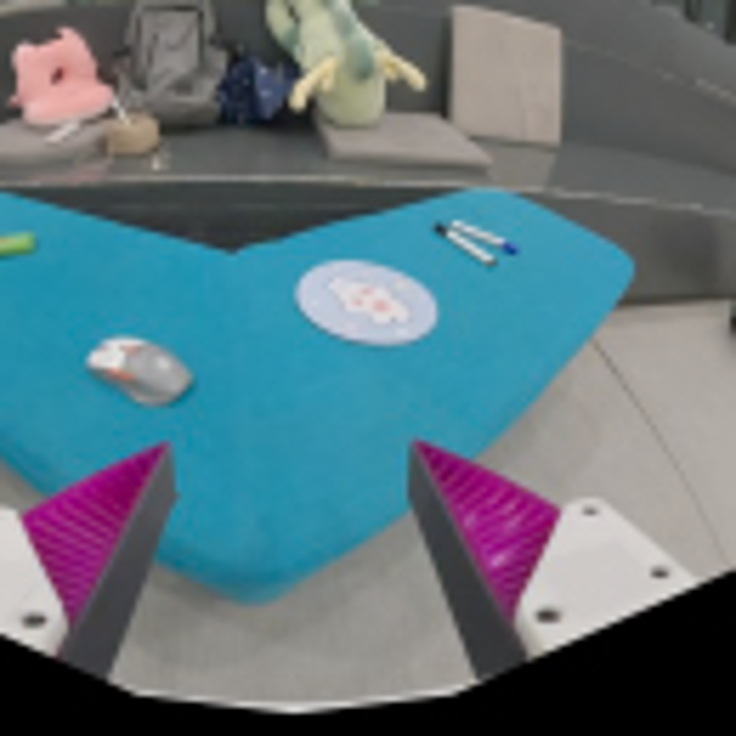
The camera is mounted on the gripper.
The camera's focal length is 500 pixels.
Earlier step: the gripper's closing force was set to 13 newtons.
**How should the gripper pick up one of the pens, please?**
Grip gently across its middle

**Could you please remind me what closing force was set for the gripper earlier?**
The gripper's closing force was set to 13 newtons.

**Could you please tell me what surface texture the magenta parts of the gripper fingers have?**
Ridged, with parallel lines

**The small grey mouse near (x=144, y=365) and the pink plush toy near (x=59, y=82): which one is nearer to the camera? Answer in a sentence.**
Between the small grey mouse near (x=144, y=365) and the pink plush toy near (x=59, y=82), the lens is nearest to the small grey mouse.

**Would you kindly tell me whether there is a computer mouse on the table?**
Yes, there is a computer mouse on the table.

